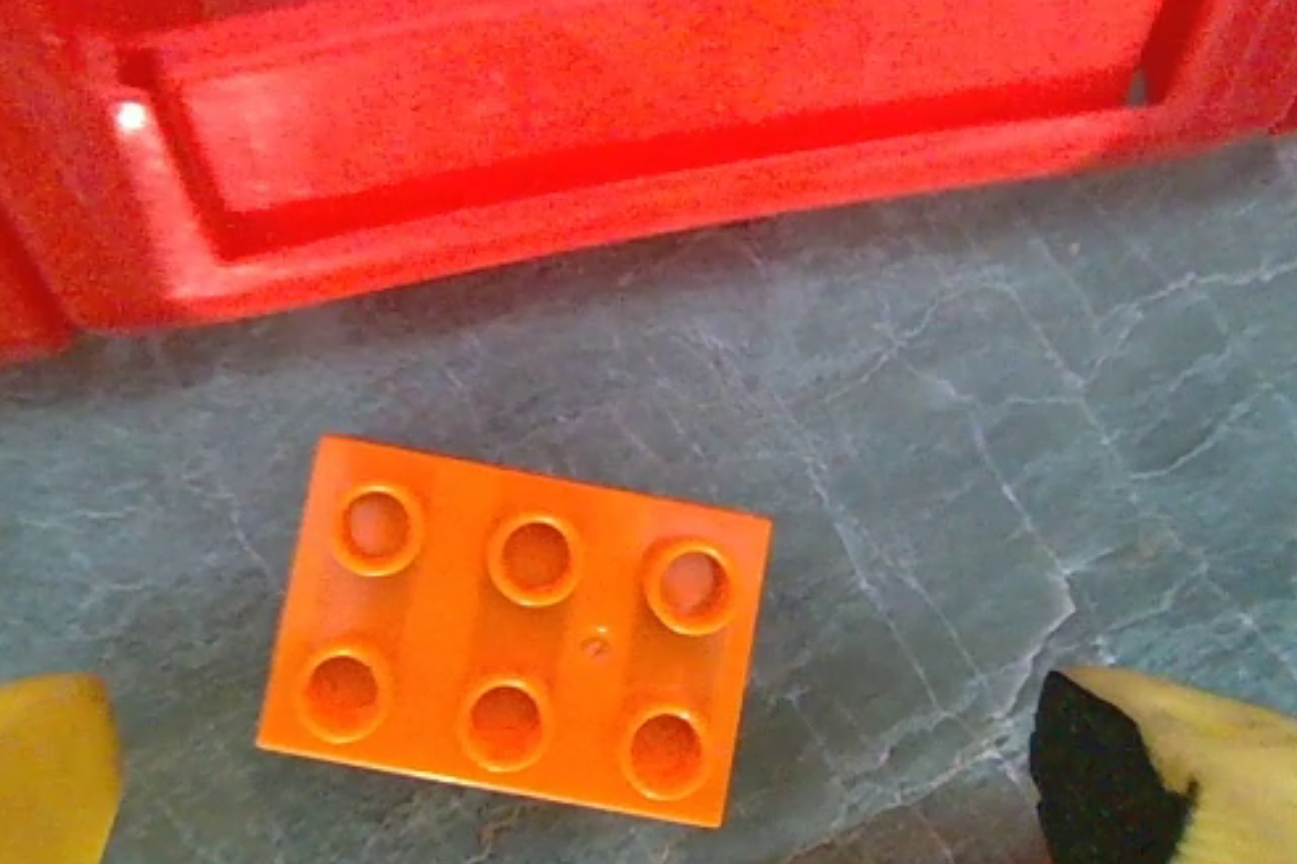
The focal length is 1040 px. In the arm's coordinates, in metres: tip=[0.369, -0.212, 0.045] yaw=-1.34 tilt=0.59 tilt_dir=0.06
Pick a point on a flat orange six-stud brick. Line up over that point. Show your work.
Flat orange six-stud brick: pixel (516, 630)
Where the gripper would land: (553, 702)
Error right in the image ≈ -0.003 m
Error up in the image ≈ 0.007 m
Image right, in the arm's axes = (cos(yaw), sin(yaw)) = (cos(-1.34), sin(-1.34)) = (0.229, -0.973)
Image up, in the arm's axes = (-sin(yaw), cos(yaw)) = (0.973, 0.229)
Move = error right * image right + error up * image up = -0.003 * (0.229, -0.973) + 0.007 * (0.973, 0.229) = (0.006, 0.005) m
Goal = tip + move = (0.369, -0.212) + (0.006, 0.005) = (0.375, -0.207) m
Distance to move = sqrt(0.006^2 + 0.005^2) = 0.008 m
Already lined up (within 0.02 m)? 0.008 < 0.02, so yes
